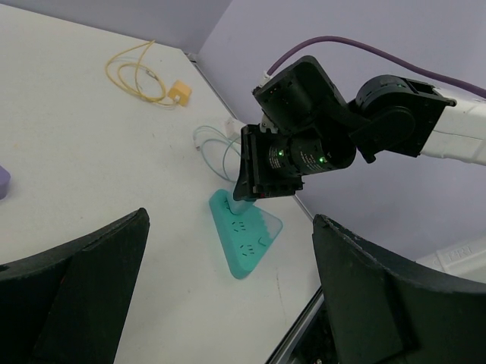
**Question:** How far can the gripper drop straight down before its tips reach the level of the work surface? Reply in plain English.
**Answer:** To bring its tips level with the work surface, the hand must descend 244 mm.

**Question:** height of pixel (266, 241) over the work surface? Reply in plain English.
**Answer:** Measured up from the work surface, pixel (266, 241) is at 36 mm.

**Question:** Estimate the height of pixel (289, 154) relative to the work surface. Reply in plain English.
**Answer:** Relative to the work surface, the height of pixel (289, 154) is 203 mm.

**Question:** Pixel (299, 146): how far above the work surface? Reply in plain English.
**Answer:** Pixel (299, 146) is 221 mm above the work surface.

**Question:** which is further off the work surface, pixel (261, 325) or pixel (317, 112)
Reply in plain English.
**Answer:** The one that's higher is pixel (317, 112).

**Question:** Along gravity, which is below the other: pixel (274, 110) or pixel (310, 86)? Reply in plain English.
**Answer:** The one that's lower is pixel (274, 110).

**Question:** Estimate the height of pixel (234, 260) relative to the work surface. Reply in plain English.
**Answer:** Pixel (234, 260) is 17 mm above the work surface.

